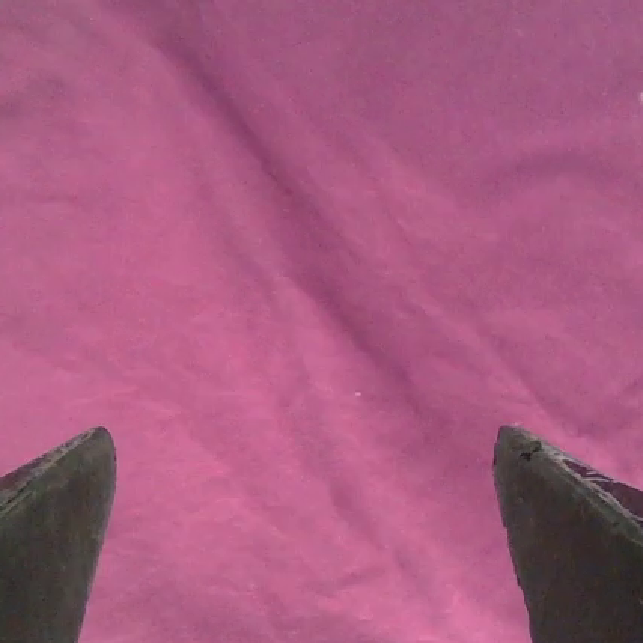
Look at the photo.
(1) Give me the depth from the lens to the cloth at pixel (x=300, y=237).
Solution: approximately 26.2 centimeters
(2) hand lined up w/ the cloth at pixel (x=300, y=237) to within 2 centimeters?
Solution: nope
